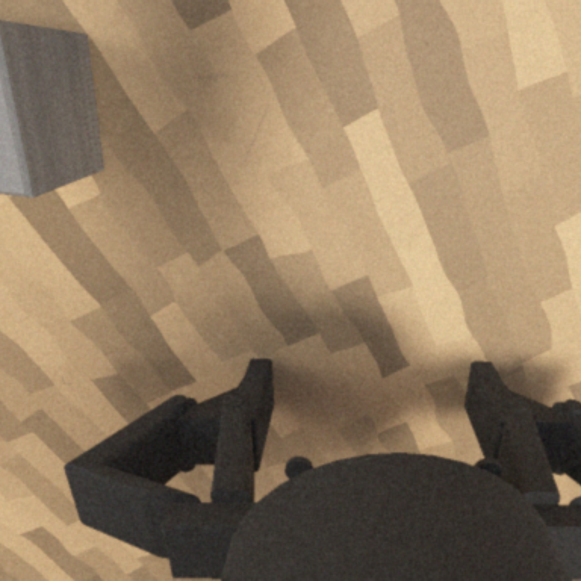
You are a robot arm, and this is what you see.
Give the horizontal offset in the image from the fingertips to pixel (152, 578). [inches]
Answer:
Left 3.5 inches.
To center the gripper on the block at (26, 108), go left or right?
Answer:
Left.
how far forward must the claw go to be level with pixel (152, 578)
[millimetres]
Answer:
Roughly 6 millimetres.
